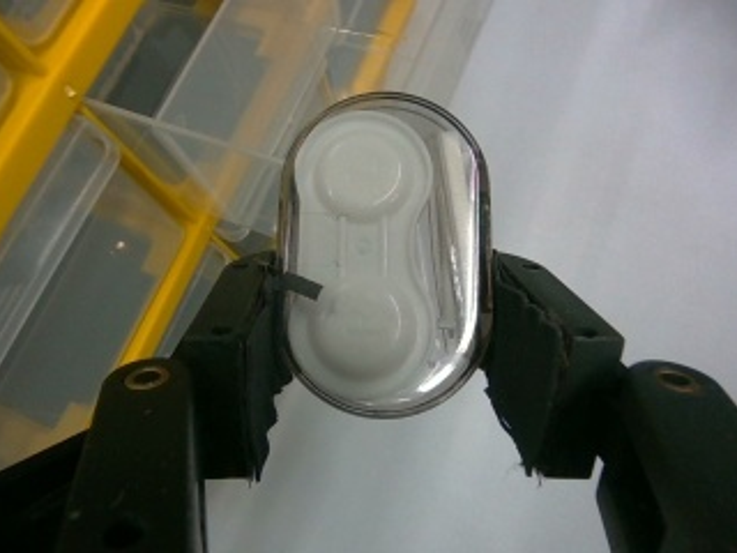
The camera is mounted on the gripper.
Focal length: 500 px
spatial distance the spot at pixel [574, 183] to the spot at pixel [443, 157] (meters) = 0.26
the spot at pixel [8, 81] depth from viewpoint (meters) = 0.13
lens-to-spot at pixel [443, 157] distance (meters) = 0.10
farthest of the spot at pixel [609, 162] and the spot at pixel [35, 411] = spot at pixel [609, 162]
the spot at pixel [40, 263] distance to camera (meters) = 0.14
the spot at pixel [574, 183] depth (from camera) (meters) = 0.33
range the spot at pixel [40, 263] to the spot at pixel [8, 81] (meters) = 0.05
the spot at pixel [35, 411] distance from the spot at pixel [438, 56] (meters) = 0.34
